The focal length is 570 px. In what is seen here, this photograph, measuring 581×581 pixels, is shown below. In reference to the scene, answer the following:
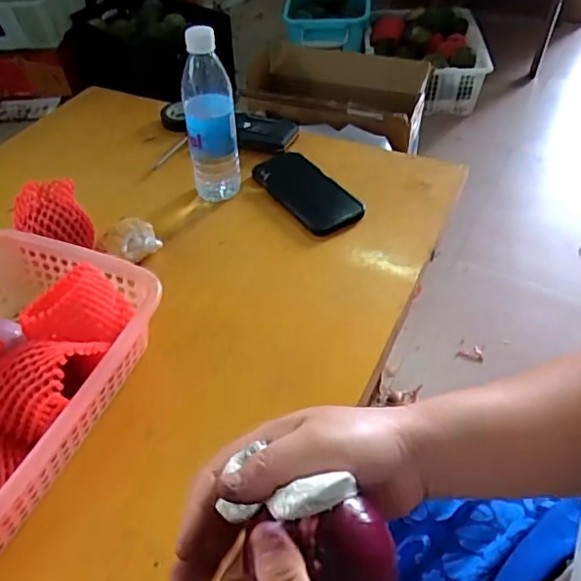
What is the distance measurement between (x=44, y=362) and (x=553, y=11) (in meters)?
1.923

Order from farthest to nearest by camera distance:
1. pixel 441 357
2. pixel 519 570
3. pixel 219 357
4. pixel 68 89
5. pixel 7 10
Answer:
pixel 68 89 → pixel 7 10 → pixel 441 357 → pixel 219 357 → pixel 519 570

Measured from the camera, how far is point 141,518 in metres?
0.464

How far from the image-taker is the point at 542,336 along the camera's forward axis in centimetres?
116.3

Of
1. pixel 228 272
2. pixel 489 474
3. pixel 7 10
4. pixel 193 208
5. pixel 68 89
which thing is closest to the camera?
pixel 489 474

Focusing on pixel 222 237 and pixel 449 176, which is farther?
pixel 449 176

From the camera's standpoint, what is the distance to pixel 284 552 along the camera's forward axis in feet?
0.835

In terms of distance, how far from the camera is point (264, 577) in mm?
253

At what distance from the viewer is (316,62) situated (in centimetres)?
122.8

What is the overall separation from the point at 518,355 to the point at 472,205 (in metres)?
0.368

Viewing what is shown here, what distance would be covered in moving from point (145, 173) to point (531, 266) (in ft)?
2.901

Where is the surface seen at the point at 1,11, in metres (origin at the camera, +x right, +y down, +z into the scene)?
(-0.889, -0.859, 1.676)

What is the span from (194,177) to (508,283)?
79.6cm

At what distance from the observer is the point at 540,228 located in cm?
132.5

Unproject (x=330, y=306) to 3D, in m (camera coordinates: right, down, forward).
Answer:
(0.043, 0.016, 0.633)

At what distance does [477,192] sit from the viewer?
4.431ft

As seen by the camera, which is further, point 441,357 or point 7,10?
point 7,10

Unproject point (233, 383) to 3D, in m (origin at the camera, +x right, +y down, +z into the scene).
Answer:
(-0.057, 0.091, 0.566)

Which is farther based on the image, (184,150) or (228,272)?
(184,150)

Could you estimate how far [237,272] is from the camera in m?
0.647

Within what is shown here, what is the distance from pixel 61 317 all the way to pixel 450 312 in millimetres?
882

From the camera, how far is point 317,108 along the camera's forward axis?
1140mm

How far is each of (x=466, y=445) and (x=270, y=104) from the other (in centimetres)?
99.9
